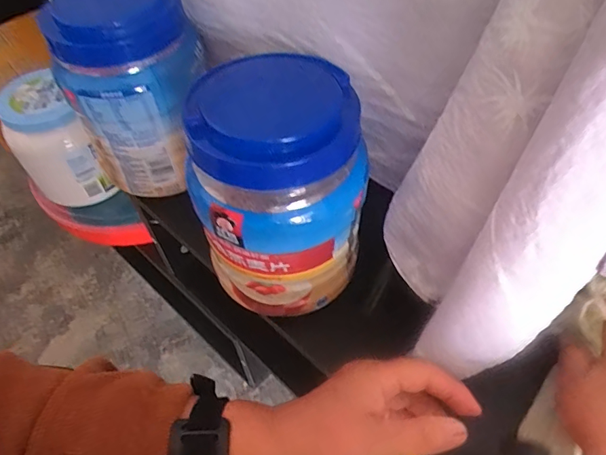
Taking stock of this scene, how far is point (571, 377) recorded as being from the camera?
0.34 m

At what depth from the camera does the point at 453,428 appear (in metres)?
0.28

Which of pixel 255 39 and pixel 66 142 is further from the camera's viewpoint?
pixel 66 142

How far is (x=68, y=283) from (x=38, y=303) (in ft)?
0.22

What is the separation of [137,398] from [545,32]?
0.987 ft

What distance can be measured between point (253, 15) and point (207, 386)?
29.9 cm

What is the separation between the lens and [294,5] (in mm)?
335

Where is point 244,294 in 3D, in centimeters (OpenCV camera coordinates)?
(-5.2, 5.9, 40.2)

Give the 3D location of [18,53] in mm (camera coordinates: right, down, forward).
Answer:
(-496, -303, 786)

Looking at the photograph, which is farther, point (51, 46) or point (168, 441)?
point (51, 46)

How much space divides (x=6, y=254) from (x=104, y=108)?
78.5 cm

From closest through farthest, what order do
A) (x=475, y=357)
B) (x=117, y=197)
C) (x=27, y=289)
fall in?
(x=475, y=357)
(x=117, y=197)
(x=27, y=289)

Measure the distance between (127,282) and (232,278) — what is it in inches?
24.72

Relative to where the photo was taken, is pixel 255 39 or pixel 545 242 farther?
pixel 255 39

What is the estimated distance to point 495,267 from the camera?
0.24 m

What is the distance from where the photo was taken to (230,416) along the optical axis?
29.6 cm

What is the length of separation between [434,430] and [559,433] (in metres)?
0.13

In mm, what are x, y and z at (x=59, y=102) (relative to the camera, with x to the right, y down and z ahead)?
(-316, -162, 585)

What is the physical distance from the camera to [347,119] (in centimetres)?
30.8

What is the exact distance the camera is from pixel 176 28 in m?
0.38

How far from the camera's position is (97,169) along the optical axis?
25.21 inches

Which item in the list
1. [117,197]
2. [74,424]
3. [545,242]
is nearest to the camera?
[545,242]

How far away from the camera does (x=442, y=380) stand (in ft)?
1.01
